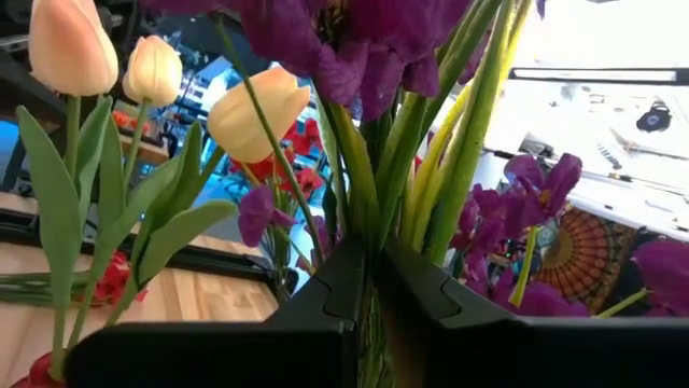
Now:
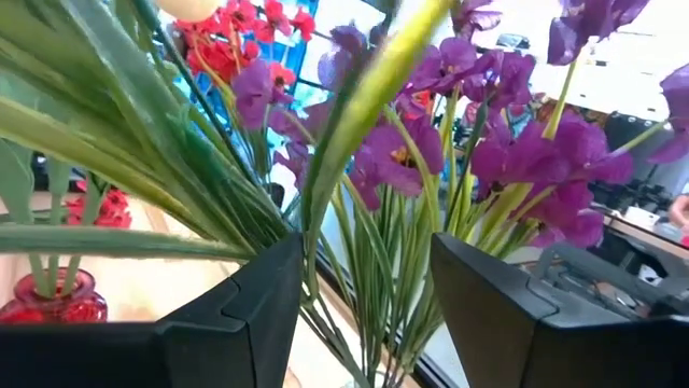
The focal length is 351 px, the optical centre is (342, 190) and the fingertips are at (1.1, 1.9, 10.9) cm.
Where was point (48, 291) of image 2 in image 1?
[59, 374]
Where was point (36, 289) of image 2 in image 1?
[49, 370]
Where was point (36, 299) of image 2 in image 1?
[46, 380]
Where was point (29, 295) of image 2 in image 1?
[42, 376]
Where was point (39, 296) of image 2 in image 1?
[50, 377]
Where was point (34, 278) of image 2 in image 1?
[53, 357]
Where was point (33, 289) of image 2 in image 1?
[48, 370]
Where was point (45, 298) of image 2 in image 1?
[56, 380]
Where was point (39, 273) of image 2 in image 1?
[58, 352]
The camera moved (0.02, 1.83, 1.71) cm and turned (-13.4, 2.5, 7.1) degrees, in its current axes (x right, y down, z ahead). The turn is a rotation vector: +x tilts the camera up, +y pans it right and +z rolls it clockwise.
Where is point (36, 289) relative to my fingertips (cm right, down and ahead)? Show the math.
In image 1: (49, 370)
Lens distortion: too large to triangulate
Estimated depth ~ 18.8 cm
Right of the camera ~ -16.7 cm
Down from the camera ~ 5.4 cm
Offset = (right, down, depth) - fingertips = (-16.7, 5.4, 18.8) - (1.1, 1.9, 10.9) = (-17.8, 3.5, 7.9) cm
Between the fingers? no
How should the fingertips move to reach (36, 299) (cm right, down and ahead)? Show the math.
In image 1: (46, 380)
Lens distortion: too large to triangulate
Estimated depth ~ 18.6 cm
Right of the camera ~ -16.5 cm
Down from the camera ~ 5.8 cm
Offset = (right, down, depth) - fingertips = (-16.5, 5.8, 18.6) - (1.1, 1.9, 10.9) = (-17.6, 3.9, 7.7) cm
Between the fingers? no
